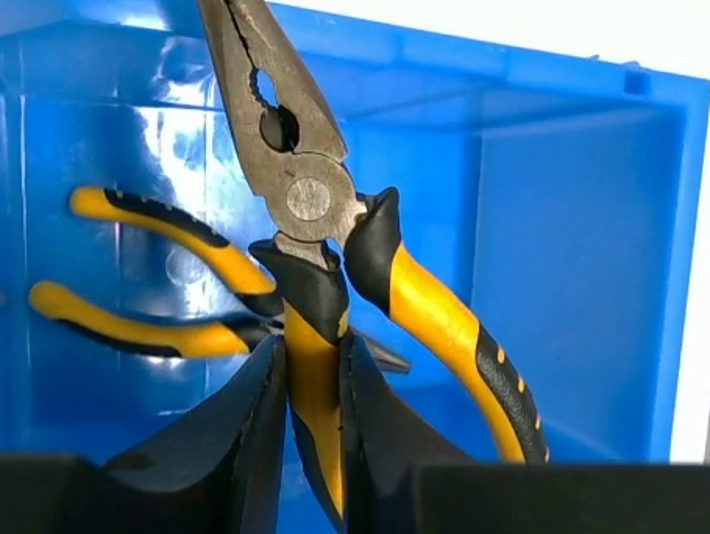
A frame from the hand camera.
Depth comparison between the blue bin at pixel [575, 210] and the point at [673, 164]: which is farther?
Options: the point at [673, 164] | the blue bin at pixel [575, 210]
the blue bin at pixel [575, 210]
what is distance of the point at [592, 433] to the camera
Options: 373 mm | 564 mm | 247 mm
247 mm
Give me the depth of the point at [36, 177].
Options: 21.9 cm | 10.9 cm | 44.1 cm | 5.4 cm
21.9 cm
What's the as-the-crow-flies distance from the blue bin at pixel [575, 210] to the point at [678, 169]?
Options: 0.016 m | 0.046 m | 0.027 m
0.046 m
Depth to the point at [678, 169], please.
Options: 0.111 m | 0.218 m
0.218 m
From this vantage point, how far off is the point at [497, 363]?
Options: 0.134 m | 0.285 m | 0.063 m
0.134 m
